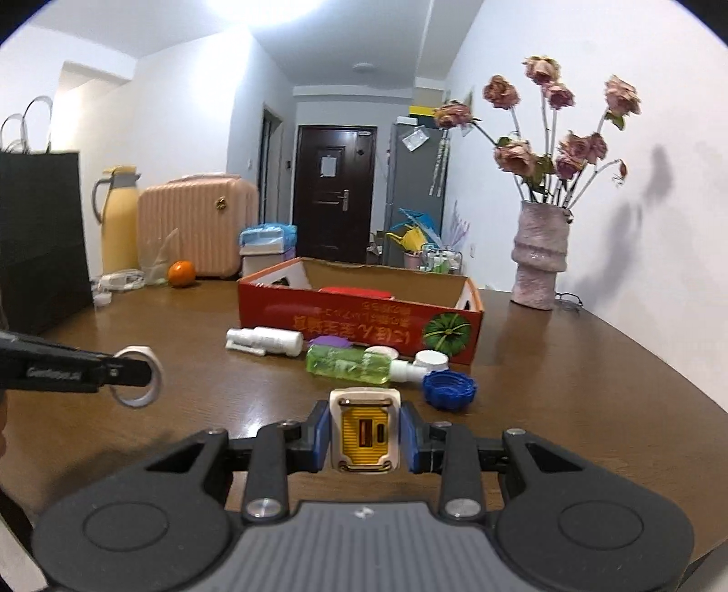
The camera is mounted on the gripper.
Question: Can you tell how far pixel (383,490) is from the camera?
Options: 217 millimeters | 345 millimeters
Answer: 217 millimeters

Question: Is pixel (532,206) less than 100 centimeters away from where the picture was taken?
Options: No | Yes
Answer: Yes

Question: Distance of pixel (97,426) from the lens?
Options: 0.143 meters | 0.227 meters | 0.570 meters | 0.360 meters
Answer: 0.227 meters

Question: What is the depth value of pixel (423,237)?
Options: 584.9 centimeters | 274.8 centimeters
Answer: 274.8 centimeters

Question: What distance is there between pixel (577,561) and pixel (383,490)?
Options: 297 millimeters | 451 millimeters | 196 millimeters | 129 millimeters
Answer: 196 millimeters

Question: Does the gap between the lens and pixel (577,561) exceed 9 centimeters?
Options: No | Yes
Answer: No

